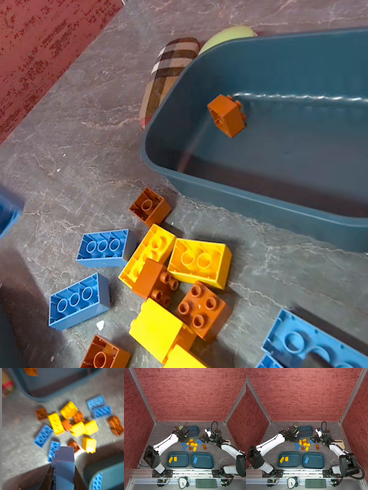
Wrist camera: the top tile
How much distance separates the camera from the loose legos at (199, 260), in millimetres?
Looks like 275 mm.

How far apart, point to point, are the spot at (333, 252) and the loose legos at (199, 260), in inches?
Close to 4.1 in.

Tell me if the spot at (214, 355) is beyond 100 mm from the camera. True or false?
true

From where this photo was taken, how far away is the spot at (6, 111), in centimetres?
67.1 cm or so.

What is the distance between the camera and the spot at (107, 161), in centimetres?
The spot at (107, 161) sits about 43.9 cm away.

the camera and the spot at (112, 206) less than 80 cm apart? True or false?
true

